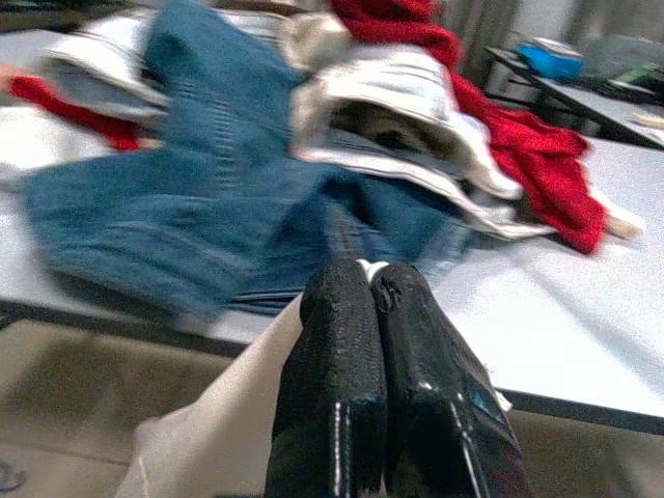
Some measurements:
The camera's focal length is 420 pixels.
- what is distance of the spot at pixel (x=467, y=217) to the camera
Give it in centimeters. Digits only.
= 35.5
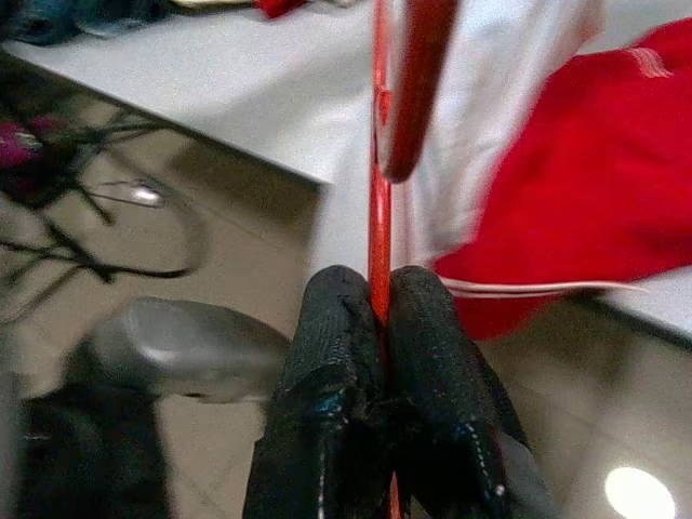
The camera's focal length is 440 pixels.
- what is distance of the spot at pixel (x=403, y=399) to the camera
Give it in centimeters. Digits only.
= 6.2
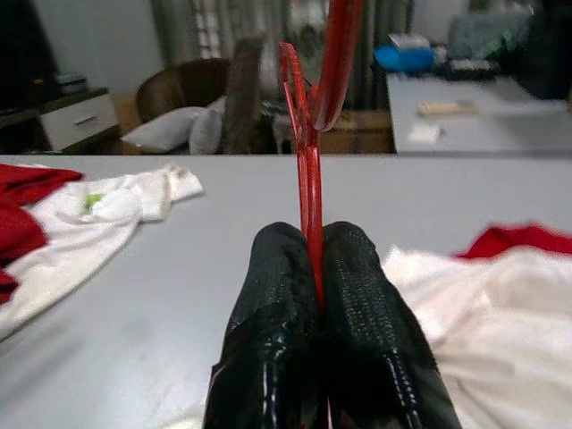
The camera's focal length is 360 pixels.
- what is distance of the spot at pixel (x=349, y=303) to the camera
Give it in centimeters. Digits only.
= 6.3
